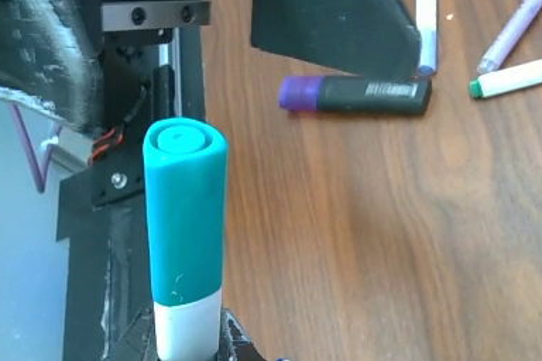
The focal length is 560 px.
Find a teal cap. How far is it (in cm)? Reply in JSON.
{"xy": [185, 153], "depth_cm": 7.6}
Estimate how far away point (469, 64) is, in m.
0.351
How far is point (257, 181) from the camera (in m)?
0.414
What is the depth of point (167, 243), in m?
0.086
